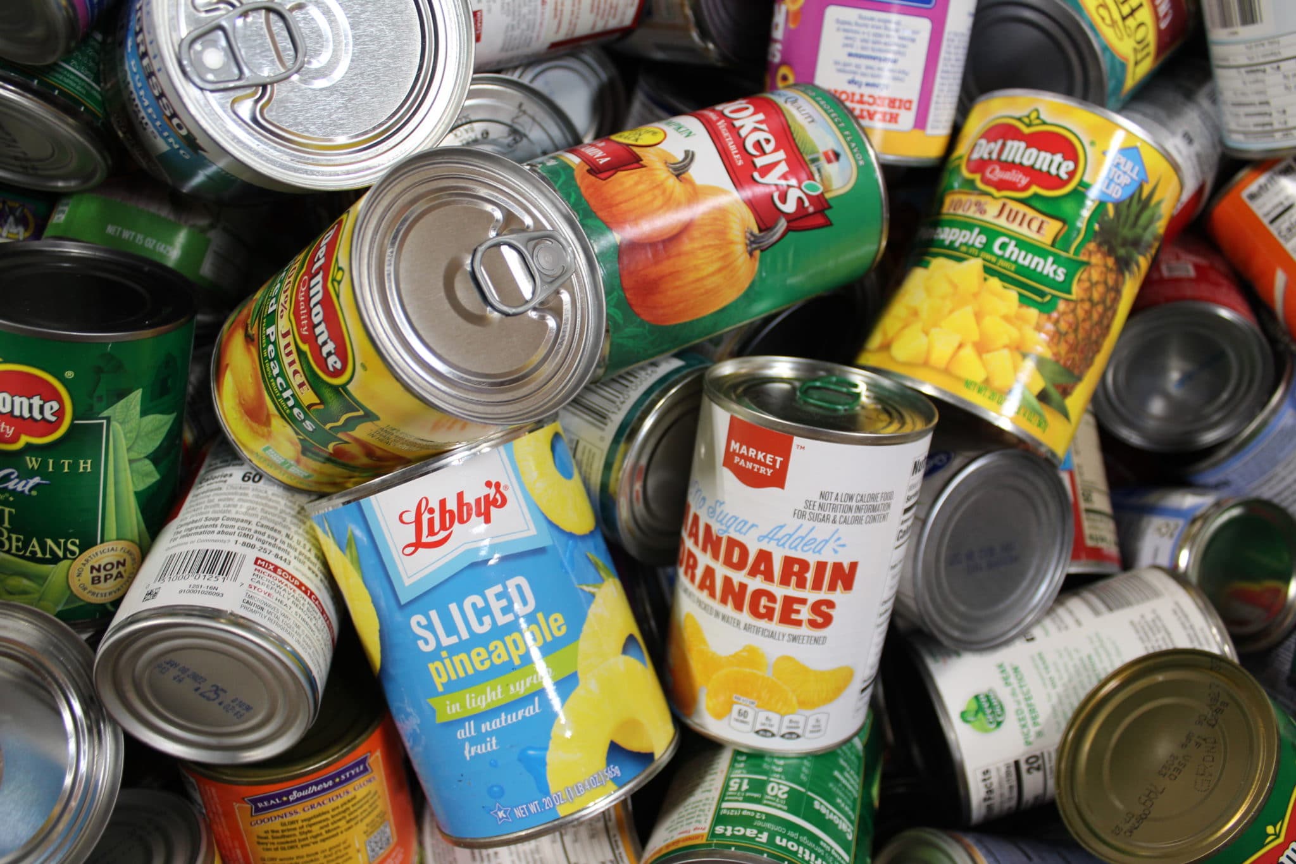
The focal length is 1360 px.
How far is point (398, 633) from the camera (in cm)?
38.0
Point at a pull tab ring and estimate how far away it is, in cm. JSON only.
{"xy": [536, 263], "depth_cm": 36.3}
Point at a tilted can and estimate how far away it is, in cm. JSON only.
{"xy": [502, 637], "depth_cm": 37.9}
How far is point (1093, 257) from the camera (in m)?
0.434
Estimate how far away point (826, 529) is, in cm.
38.4
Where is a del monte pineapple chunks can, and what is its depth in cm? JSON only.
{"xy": [1029, 264], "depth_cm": 43.2}
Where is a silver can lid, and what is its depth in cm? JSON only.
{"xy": [478, 285], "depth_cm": 35.7}
